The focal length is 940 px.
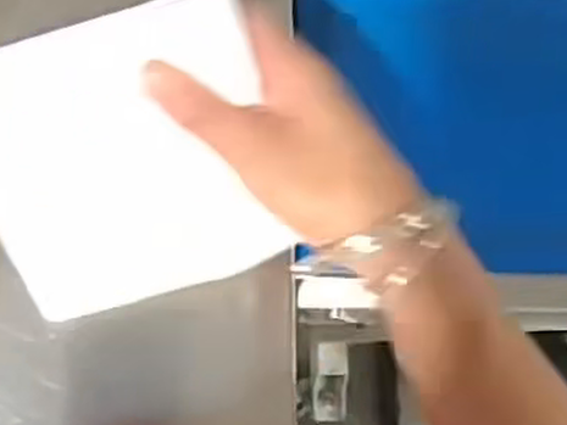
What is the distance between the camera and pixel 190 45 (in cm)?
35.4

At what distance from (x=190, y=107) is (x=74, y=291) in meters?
0.10

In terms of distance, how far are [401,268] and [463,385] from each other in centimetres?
5.1

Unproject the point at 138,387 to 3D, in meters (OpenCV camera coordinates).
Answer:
(-0.155, 0.186, 0.982)

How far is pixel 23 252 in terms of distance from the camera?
38.3 centimetres

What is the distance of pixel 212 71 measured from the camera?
35.8 cm

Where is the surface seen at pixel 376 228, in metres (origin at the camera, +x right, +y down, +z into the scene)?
(0.035, 0.006, 0.364)

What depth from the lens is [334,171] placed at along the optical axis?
36.1cm

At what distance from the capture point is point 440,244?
1.196 ft

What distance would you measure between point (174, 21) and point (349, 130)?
7.9 centimetres

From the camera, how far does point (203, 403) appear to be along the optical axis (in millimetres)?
995

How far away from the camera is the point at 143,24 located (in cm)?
35.1

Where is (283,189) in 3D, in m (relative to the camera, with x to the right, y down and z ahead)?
(-0.001, -0.009, 0.365)

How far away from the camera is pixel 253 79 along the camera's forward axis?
0.36m

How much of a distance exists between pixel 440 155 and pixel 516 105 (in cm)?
6.3

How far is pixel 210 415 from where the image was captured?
3.264 feet
